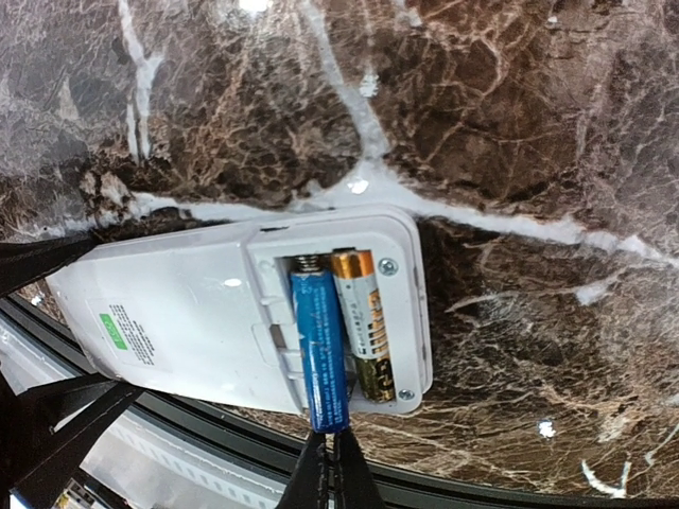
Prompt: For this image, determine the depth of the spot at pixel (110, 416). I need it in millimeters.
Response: 117 millimeters or so.

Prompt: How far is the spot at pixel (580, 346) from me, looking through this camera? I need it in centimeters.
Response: I'd say 7.9 centimeters.

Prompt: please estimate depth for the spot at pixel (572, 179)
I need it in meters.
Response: Looks like 0.062 meters.

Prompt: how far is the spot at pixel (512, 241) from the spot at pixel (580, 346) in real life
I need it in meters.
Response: About 0.039 meters, straight-line.

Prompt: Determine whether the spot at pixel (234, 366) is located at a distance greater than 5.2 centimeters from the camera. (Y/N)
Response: Y

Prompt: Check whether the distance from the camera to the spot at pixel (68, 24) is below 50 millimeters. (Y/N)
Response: N

